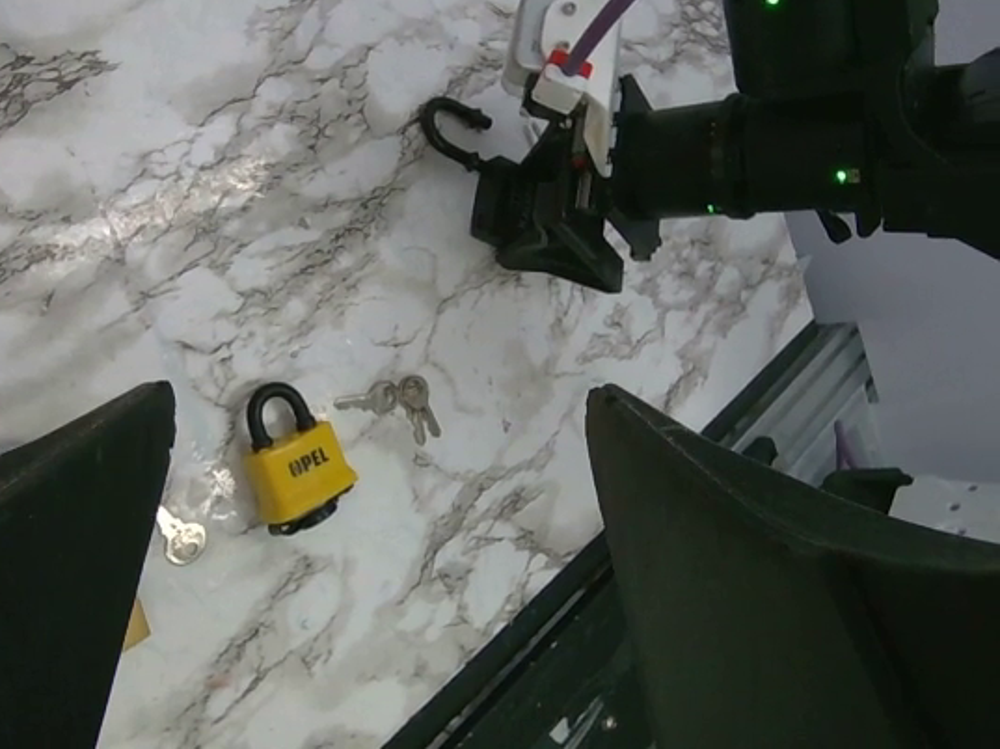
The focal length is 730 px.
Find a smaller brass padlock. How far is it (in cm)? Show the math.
Location: (298, 474)
Endpoints: (257, 392), (321, 521)
Apparent span = sqrt((321 - 257)^2 + (521 - 392)^2) = 144 px
Physical span: about 7.0 cm
Depth = focal length * physical span / apparent span = 730 * 7.0 / 144 = 35.5 cm
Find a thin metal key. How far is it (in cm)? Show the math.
Location: (414, 390)
Endpoints: (409, 377), (426, 433)
Apparent span = sqrt((426 - 409)^2 + (433 - 377)^2) = 59 px
Physical span: about 3.4 cm
Depth = focal length * physical span / apparent span = 730 * 3.4 / 59 = 42.1 cm
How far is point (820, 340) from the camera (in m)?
0.729
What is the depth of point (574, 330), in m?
0.510
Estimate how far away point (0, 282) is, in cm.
30.5
